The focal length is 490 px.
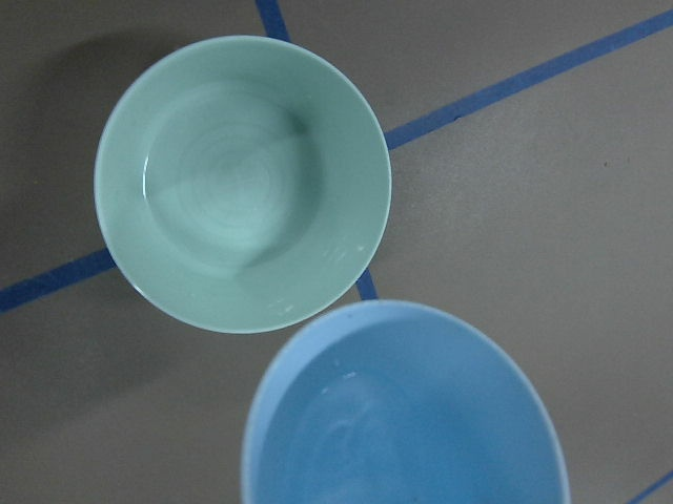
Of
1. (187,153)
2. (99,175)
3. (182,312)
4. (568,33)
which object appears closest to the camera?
(99,175)

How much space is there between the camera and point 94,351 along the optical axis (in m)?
0.22

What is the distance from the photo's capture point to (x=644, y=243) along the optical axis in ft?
1.21

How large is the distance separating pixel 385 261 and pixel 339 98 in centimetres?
10.2

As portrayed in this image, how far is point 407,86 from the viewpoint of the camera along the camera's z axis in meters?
0.25

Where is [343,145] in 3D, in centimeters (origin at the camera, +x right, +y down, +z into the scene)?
(0.3, -4.8, 22.2)

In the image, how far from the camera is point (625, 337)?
1.270 ft

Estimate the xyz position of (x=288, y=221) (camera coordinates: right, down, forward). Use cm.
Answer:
(-2.3, -1.4, 23.6)

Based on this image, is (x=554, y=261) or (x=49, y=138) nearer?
(x=49, y=138)

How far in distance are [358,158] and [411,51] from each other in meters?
0.07

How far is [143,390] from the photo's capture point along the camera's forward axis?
0.769 ft

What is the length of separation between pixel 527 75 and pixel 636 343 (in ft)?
0.82

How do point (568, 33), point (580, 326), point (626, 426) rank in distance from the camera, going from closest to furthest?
point (568, 33) < point (580, 326) < point (626, 426)

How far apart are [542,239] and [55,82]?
0.938 feet

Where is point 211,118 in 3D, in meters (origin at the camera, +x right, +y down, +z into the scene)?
(-0.054, -0.057, 0.210)

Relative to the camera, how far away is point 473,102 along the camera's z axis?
0.27 m

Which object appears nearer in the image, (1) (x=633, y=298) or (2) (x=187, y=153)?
(2) (x=187, y=153)

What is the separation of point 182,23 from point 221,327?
125mm

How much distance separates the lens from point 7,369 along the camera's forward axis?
20.6cm

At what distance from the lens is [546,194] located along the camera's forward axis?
31.2 centimetres

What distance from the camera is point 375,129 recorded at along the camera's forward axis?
207mm

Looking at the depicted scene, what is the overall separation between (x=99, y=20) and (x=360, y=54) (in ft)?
0.37
